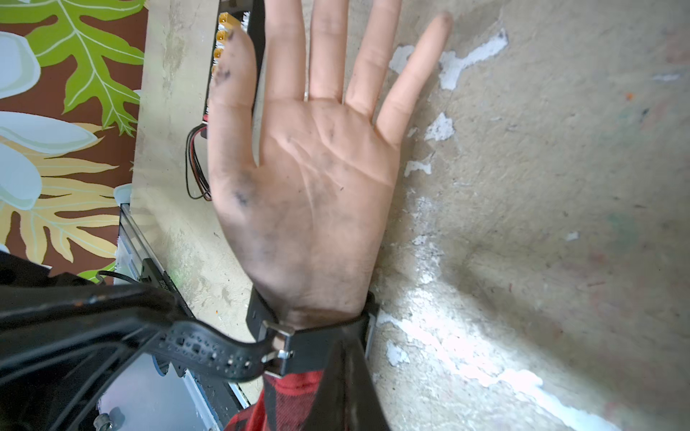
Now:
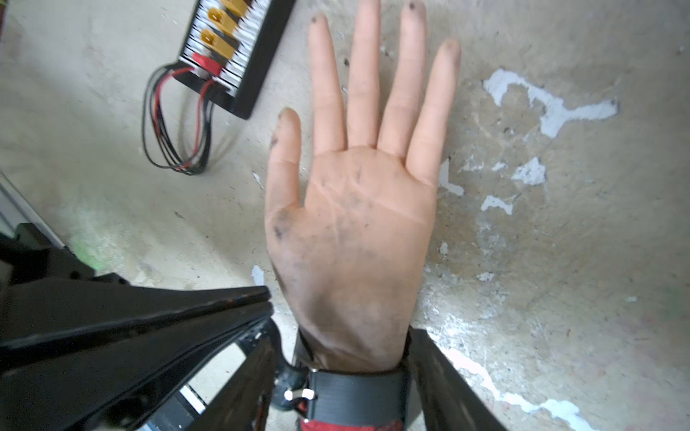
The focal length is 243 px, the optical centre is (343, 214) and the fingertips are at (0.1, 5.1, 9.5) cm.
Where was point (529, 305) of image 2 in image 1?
[465, 263]
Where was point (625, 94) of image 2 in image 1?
[511, 22]
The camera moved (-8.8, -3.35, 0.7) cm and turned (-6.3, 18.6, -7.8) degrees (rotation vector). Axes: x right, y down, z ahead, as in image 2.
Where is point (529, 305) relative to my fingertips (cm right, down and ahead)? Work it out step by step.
Same point in image 1: (465, 263)
Lens distortion: small
Corrected for the turn = (465, 263) rotated by (6.3, -18.6, 7.8) degrees = (371, 242)
Shift in x = 371 - 529 = -158 px
Pixels from centre = 371 - 343 = 28 px
Depth = (focal length × move right - pixels from centre × move ahead) / shift = (243 × (-8.8) - 28 × 0.7) / (-158) = (-2138.4 - 19.6) / (-158) = -2158 / (-158) = 13.7 cm
Right of the camera ≈ 10.6 cm
Down from the camera ≈ 4.8 cm
From the fingertips = (right, down, depth) - fingertips = (10.6, 4.8, 13.7) - (0.1, 5.1, 9.5) = (10.5, -0.3, 4.2) cm
Between the fingers? no
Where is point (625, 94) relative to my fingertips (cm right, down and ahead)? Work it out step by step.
Same point in image 1: (511, 22)
Lens distortion: small
Corrected for the turn = (511, 22) rotated by (6.3, -18.6, 7.8) degrees = (444, 31)
Shift in x = 444 - 625 = -181 px
Pixels from centre = 444 - 343 = 101 px
Depth = (focal length × move right - pixels from centre × move ahead) / shift = (243 × (-8.8) - 101 × 0.7) / (-181) = (-2138.4 - 70.7) / (-181) = -2209.1 / (-181) = 12.2 cm
Right of the camera ≈ 14.3 cm
Down from the camera ≈ -5.7 cm
From the fingertips = (right, down, depth) - fingertips = (14.3, -5.7, 12.2) - (0.1, 5.1, 9.5) = (14.2, -10.8, 2.7) cm
Between the fingers? no
